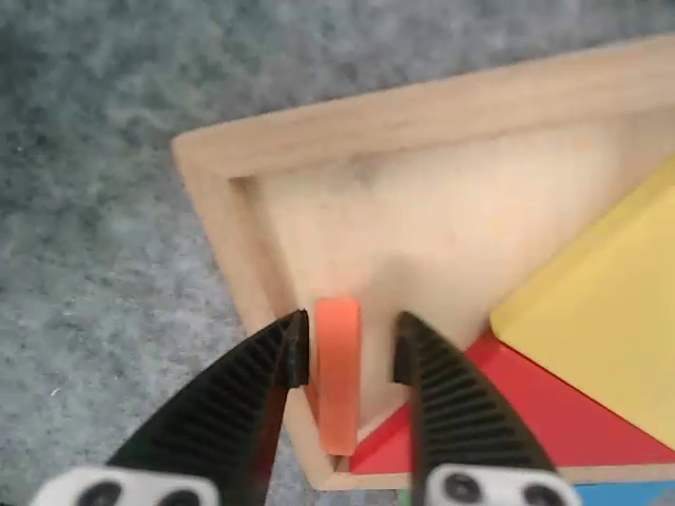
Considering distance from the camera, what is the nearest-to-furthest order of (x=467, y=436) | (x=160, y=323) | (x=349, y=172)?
(x=467, y=436) → (x=349, y=172) → (x=160, y=323)

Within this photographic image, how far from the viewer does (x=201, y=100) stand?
10.7cm

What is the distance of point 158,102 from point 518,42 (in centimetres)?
7.8

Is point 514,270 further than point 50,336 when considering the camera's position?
No

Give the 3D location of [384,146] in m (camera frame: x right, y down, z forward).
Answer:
(0.011, -0.022, 0.103)

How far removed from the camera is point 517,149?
10.6cm

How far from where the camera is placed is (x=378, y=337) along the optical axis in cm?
13.9

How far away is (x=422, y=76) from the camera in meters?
0.100

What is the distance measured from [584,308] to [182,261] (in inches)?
4.06

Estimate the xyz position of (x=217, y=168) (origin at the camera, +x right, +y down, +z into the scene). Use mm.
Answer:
(-26, -18, 111)

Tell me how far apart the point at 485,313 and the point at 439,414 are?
0.152ft

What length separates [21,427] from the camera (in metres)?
0.176

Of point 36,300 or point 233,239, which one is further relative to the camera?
point 36,300

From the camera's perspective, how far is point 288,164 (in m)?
0.108

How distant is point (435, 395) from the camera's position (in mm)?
96

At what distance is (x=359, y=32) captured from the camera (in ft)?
0.318

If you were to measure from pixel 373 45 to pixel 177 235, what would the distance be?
6.8 centimetres

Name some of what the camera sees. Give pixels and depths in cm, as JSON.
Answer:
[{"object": "red triangle", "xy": [559, 417], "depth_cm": 13.6}, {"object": "yellow triangle", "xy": [601, 317], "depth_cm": 11.8}, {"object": "square wooden tray", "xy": [423, 104], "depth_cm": 9.7}]
